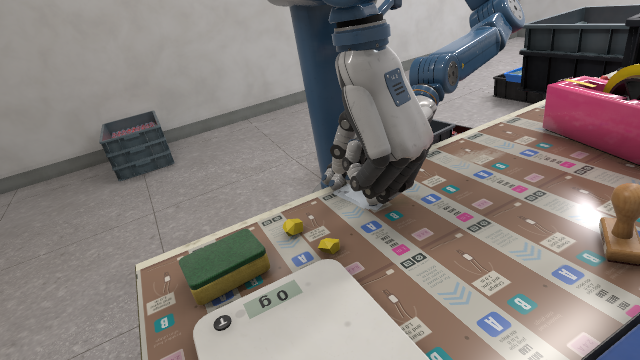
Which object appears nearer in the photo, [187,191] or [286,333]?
[286,333]

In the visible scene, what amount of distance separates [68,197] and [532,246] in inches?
121.02

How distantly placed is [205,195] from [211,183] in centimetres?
16.3

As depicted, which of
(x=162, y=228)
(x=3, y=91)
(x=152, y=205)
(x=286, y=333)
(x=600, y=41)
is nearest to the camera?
(x=286, y=333)

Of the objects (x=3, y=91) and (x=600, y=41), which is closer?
(x=600, y=41)

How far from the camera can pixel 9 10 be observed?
2613 millimetres

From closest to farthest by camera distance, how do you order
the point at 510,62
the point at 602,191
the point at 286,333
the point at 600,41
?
1. the point at 286,333
2. the point at 602,191
3. the point at 600,41
4. the point at 510,62

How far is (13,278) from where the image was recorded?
73.19 inches

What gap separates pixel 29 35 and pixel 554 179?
3.490m

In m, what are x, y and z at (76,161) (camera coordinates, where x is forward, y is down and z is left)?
(3.123, -0.159, 2.088)

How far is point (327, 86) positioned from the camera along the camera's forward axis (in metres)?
1.271

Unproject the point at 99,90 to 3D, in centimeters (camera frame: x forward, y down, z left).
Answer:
(303.0, -74.5, 183.5)

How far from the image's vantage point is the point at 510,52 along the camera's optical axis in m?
4.310

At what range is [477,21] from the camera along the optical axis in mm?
1010

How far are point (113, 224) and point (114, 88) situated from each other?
57.13 inches

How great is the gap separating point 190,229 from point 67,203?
4.042 feet

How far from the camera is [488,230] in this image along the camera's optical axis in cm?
45.0

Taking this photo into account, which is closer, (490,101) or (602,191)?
(602,191)

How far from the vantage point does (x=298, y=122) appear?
3.318 m

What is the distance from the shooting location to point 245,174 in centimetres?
250.9

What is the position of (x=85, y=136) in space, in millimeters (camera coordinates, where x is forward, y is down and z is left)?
(3099, -370, 1996)

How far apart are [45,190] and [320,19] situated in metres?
2.818

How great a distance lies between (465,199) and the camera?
516mm
